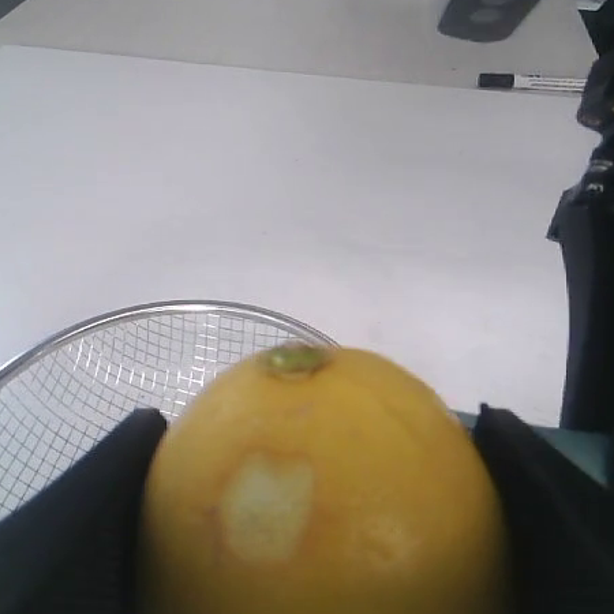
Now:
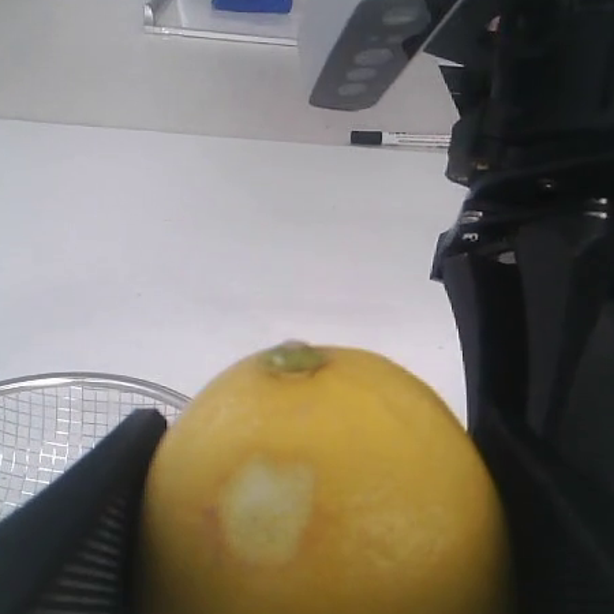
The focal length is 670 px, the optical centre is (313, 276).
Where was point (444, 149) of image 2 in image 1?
[578, 93]
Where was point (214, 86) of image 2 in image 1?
[337, 26]
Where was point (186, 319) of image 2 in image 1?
[309, 259]
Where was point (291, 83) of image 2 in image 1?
[416, 24]
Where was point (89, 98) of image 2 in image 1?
[214, 38]
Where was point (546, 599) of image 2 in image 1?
on the gripper
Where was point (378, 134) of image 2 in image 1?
[509, 77]
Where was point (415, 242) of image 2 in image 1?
[549, 191]
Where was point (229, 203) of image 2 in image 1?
[352, 146]
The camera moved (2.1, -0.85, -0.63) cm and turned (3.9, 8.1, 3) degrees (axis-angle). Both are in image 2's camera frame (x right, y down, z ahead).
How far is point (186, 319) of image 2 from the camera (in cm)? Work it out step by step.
In image 1: (309, 259)
Lens distortion: small
With the camera's turn undone = (309, 259) rotated by (-3.9, -8.1, -3) degrees = (214, 307)
Parallax in x = 214 − 186 = 28 px
Pixels from centre = 214 − 313 = -99 px
Depth = (focal length × move right − pixels from centre × move ahead) / parallax = (670 × 2.1 − (-99) × (-0.63)) / 28 = (1407 − 62.37) / 28 = 1344.63 / 28 = 48.0 cm
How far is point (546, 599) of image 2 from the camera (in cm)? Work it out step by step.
In image 1: it moves with the camera, so can't triangulate
Estimated depth ≈ 8.6 cm
